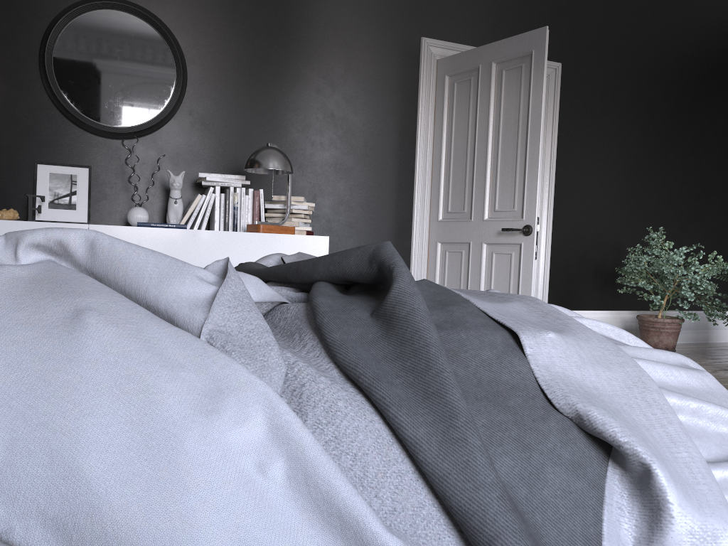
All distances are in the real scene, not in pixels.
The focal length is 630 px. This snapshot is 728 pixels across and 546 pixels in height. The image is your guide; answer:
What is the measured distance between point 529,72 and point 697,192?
2.95m

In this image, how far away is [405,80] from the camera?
16.6 feet

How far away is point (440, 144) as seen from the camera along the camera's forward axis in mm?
5110

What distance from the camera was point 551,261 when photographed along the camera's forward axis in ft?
18.7

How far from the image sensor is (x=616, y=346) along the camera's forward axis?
1077mm

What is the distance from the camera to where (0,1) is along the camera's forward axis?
3969mm

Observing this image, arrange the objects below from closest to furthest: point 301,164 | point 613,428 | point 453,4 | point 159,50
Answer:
1. point 613,428
2. point 159,50
3. point 301,164
4. point 453,4

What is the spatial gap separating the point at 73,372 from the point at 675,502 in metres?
0.78

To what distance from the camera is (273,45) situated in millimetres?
4634

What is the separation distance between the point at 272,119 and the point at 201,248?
4.28 ft

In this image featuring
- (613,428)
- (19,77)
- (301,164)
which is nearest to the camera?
(613,428)

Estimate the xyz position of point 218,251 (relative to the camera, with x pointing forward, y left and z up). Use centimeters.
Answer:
(394, 91, 21)

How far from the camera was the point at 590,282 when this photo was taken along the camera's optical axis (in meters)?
5.90

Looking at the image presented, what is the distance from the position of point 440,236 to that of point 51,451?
455 cm

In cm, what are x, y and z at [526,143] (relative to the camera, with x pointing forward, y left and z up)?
(445, -115, 100)

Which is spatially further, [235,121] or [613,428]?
[235,121]

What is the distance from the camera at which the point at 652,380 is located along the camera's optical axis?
3.29 feet

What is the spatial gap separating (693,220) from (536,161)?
2.91 metres

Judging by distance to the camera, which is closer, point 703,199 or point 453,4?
point 453,4

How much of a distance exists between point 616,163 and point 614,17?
1.32 metres

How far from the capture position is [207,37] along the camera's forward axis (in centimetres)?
446

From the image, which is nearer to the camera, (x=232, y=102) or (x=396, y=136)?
(x=232, y=102)

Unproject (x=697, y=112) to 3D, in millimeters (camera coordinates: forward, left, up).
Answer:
(6267, -3319, 1719)
